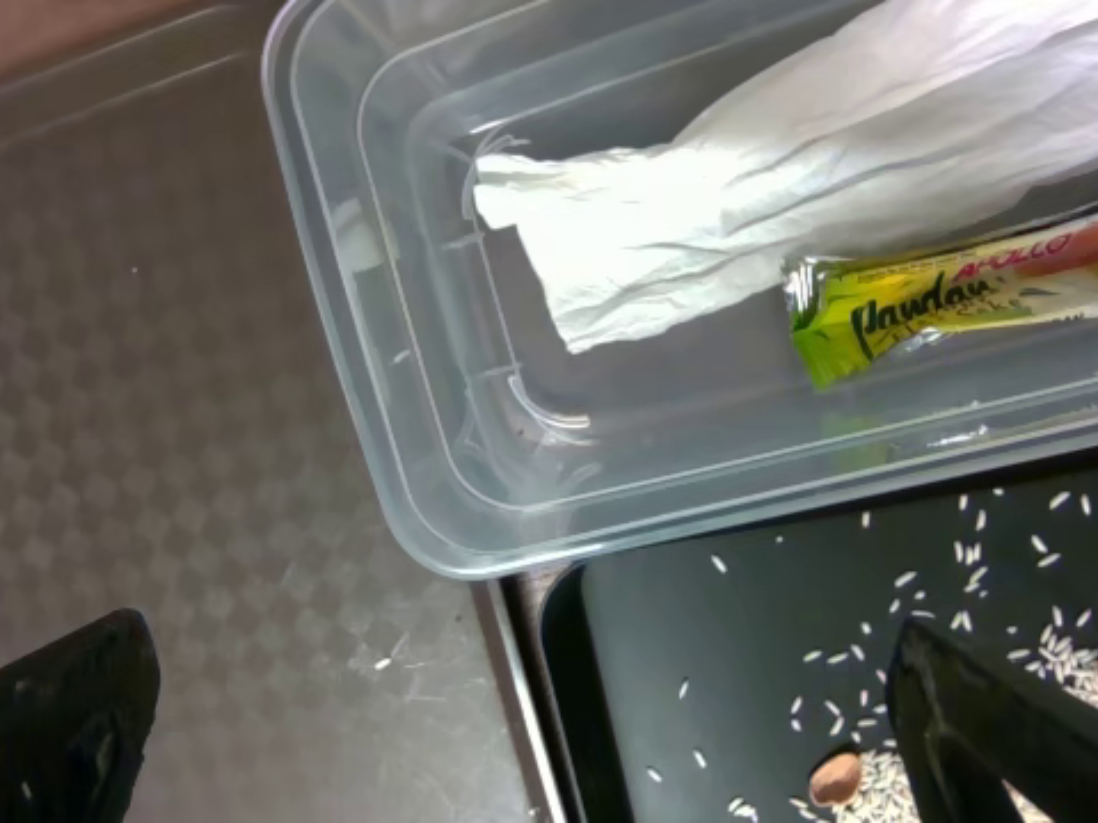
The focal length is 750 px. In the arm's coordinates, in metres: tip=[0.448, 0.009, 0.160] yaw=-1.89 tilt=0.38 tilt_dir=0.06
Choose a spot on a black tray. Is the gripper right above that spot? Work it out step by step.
Black tray: pixel (653, 620)
Spot straight below the gripper: (558, 549)
Offset right in the picture ≈ 0.024 m
Offset up in the picture ≈ -0.051 m
Picture right, in the arm's axes = (cos(yaw), sin(yaw)) = (cos(-1.89), sin(-1.89)) = (-0.314, -0.949)
Picture up, in the arm's axes = (-sin(yaw), cos(yaw)) = (0.949, -0.314)
Move = offset right · picture right + offset up · picture up = 0.024 · (-0.314, -0.949) + (-0.051) · (0.949, -0.314) = (-0.056, -0.007) m
Goal = tip + move = (0.448, 0.009) + (-0.056, -0.007) = (0.392, 0.002) m
Length of the move = √((-0.056)² + (-0.007)²) = 0.056 m
Lined up (within 0.02 m)? 0.056 ≥ 0.02, so no
